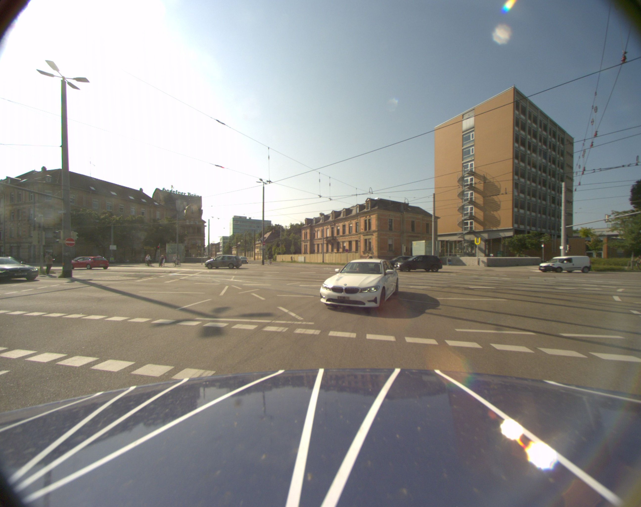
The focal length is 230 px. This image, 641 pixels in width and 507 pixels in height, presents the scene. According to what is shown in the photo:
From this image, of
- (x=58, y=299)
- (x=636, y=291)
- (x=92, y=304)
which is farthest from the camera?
(x=636, y=291)

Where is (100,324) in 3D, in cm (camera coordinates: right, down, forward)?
(-555, 173, 565)

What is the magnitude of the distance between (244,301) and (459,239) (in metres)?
63.8

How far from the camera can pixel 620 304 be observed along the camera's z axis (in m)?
8.15

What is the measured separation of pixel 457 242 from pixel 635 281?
4668 cm

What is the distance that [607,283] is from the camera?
13.9 meters

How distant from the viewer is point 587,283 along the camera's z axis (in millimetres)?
13993

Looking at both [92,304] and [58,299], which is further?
[58,299]

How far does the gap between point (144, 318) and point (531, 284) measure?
19.1 m

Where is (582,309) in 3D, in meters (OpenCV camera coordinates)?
(8.60, 1.76, 7.42)

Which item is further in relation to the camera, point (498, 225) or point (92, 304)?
point (498, 225)

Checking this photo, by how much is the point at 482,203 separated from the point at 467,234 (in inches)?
311

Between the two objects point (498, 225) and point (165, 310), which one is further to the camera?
point (498, 225)

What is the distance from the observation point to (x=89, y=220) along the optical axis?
41640 millimetres

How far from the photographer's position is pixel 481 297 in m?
9.39

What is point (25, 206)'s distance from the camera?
44.3m

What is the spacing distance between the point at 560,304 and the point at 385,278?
6.53 m

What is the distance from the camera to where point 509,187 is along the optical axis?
49.1 metres

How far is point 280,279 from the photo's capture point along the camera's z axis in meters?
15.7

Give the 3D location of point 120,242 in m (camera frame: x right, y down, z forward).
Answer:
(-44.10, -2.86, 49.24)

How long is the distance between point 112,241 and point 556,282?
229 ft

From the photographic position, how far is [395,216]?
47.5m

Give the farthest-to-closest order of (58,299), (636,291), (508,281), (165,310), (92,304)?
(508,281) > (636,291) > (58,299) > (92,304) > (165,310)
